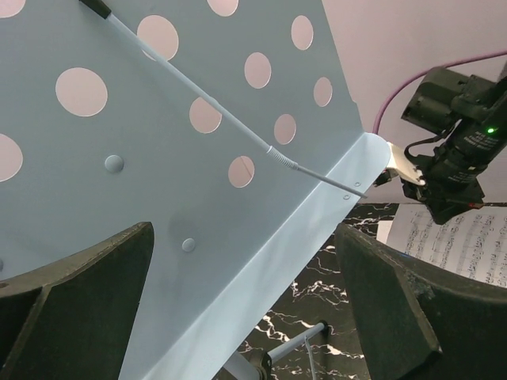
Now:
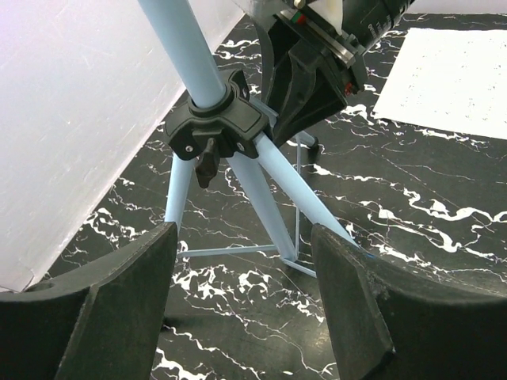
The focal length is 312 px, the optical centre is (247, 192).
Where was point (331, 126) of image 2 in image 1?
[335, 307]
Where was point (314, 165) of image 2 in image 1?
[328, 345]
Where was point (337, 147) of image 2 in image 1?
[342, 327]
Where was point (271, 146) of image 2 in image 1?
moved
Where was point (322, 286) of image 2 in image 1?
on the gripper
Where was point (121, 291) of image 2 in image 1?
on the gripper
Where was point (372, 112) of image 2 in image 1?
hidden
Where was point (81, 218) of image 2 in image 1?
out of view
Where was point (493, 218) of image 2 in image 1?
out of view
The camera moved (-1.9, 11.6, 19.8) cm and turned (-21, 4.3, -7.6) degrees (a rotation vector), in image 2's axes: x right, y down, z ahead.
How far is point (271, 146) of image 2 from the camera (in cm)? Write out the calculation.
Match in image 1: it moved, so can't triangulate
Estimated depth ≈ 17.2 cm
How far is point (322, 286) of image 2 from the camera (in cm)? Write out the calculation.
Match in image 1: it moves with the camera, so can't triangulate
Estimated depth ≈ 12.5 cm
